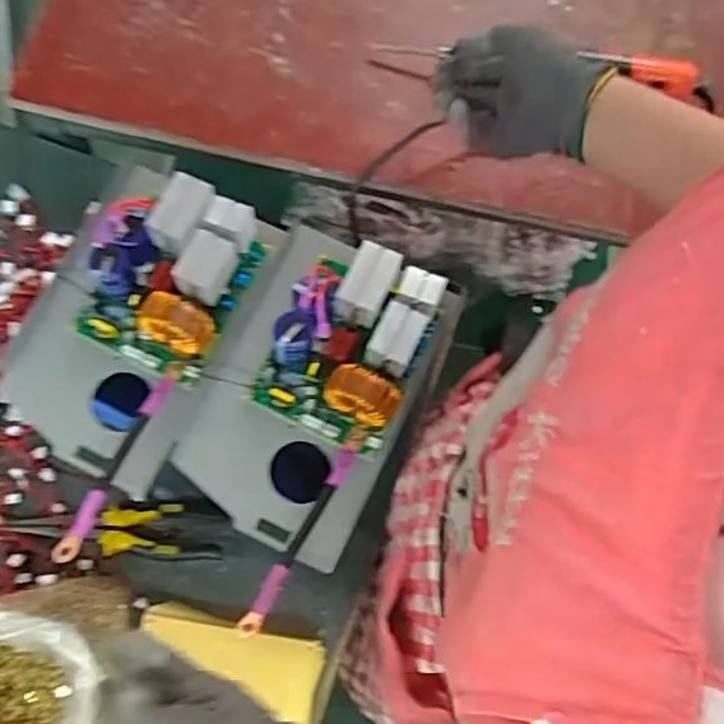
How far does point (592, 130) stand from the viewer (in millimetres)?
545

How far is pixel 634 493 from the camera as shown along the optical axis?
0.243 meters

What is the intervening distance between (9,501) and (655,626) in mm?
598

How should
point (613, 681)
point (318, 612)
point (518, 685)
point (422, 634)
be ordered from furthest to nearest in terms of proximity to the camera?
point (318, 612) > point (422, 634) > point (518, 685) > point (613, 681)

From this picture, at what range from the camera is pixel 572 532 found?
255mm

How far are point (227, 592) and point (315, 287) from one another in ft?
0.963

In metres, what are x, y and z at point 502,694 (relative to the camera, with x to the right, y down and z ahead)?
(0.050, 0.118, 0.249)

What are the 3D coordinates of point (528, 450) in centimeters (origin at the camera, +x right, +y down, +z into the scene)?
(6.9, 3.8, 30.1)

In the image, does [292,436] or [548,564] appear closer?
[548,564]

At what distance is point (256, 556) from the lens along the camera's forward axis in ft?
2.161

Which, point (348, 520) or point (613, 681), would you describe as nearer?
point (613, 681)

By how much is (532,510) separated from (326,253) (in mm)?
426

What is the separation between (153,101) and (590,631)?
661 mm

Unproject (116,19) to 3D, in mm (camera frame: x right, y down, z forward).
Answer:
(-254, -351, 751)

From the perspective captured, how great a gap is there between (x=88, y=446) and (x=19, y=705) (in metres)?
0.212

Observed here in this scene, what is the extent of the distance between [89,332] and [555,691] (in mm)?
499

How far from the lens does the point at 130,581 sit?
63.1 centimetres

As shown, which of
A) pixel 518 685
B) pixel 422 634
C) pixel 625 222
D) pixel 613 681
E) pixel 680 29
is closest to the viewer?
pixel 613 681

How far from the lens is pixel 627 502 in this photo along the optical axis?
24.3 centimetres

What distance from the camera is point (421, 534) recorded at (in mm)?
482

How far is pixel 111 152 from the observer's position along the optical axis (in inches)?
30.35

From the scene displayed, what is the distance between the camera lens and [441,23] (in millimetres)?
796

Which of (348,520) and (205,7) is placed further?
(205,7)
